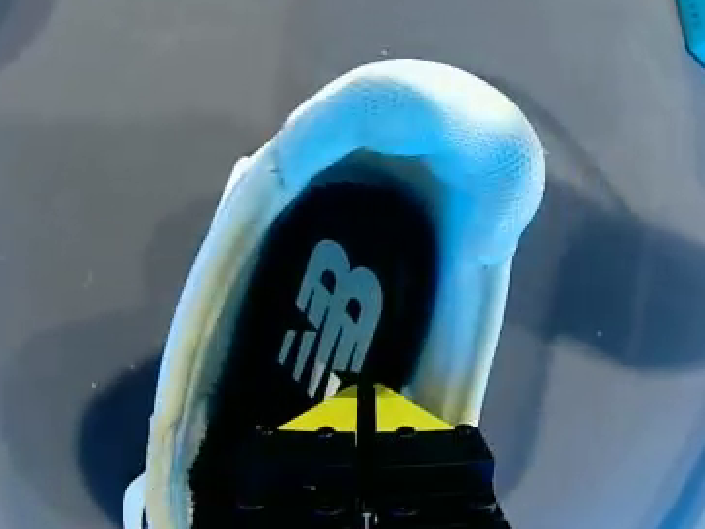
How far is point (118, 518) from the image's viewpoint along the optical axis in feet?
0.482

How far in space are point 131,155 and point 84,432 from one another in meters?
0.125

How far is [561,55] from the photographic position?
0.209 metres

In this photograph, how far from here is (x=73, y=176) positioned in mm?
147

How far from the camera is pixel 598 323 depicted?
21.1 centimetres

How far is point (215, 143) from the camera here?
0.162 metres

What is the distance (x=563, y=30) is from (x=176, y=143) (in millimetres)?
242

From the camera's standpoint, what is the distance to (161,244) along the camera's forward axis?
0.157 m

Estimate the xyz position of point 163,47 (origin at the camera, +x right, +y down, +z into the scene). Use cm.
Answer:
(-8.9, -9.8, 15.6)

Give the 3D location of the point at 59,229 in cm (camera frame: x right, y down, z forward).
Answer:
(-12.7, -1.3, 14.5)

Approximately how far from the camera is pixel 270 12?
0.167 metres

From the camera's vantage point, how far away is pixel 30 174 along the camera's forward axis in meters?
0.141

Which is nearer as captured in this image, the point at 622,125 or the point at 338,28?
the point at 338,28

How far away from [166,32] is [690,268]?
0.377 meters

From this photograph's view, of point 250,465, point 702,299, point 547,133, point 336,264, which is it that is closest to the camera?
point 250,465

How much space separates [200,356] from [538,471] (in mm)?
207

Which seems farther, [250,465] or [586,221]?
[586,221]

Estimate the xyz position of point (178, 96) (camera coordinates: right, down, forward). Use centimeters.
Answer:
(-7.7, -7.2, 15.8)

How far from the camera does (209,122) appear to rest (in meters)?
0.161

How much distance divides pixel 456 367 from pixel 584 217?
162 mm

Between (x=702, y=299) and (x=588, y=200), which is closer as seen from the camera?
(x=588, y=200)

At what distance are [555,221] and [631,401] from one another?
5.62 inches

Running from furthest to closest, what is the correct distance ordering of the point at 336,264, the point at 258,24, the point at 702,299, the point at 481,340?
the point at 702,299, the point at 258,24, the point at 336,264, the point at 481,340
